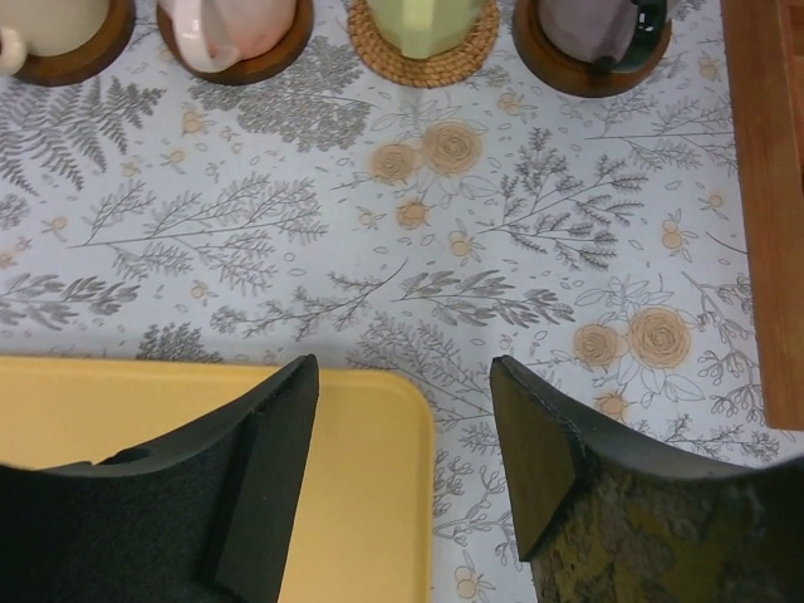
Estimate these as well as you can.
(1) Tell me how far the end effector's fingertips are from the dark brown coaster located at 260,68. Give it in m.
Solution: Distance is 0.274 metres.
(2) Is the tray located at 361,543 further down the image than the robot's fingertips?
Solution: Yes.
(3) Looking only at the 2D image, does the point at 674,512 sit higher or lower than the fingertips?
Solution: The point at 674,512 is lower in the 2D image.
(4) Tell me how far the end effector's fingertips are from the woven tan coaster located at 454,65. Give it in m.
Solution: Distance is 0.265 metres.
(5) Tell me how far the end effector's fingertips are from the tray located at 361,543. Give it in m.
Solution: Distance is 0.178 metres.
